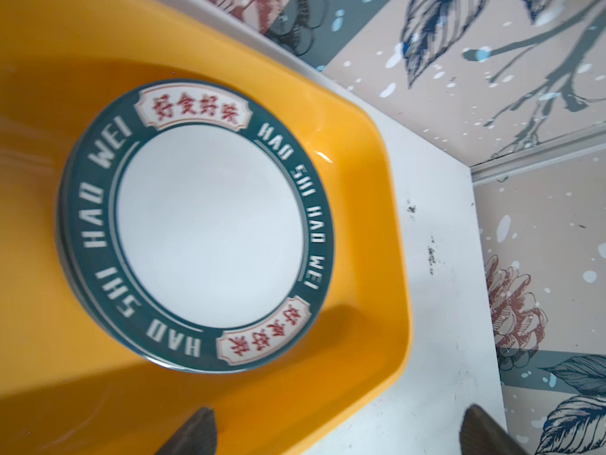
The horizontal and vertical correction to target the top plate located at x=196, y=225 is 8.8 cm to the left and 1.1 cm up.
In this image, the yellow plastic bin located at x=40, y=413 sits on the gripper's left.
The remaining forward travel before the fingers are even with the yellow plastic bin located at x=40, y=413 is 4.5 cm.
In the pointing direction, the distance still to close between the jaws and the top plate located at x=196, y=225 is 12.0 cm.
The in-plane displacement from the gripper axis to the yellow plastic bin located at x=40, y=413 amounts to 15.4 cm to the left and 5.6 cm down.
